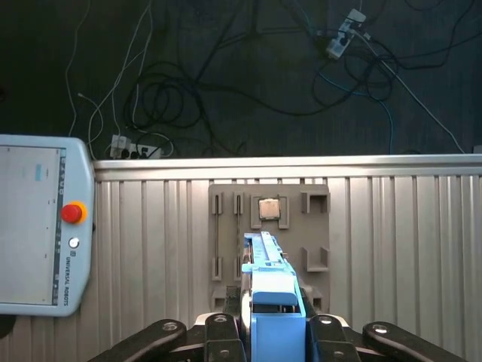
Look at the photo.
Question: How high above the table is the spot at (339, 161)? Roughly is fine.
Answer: 0 in

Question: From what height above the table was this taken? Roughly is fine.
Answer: 21 in

